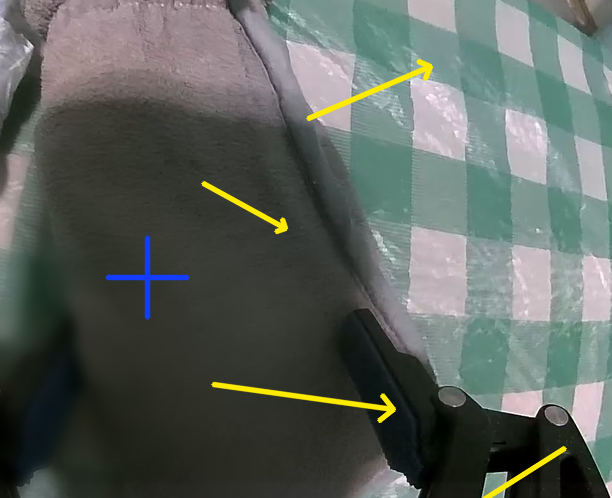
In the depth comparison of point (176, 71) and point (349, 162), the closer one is point (176, 71).
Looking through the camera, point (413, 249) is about 15.7 centimetres away.
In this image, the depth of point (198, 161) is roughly 9.5 centimetres.
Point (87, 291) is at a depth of 8.6 centimetres.
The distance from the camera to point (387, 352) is 9.6 centimetres.
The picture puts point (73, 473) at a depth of 10.1 centimetres.
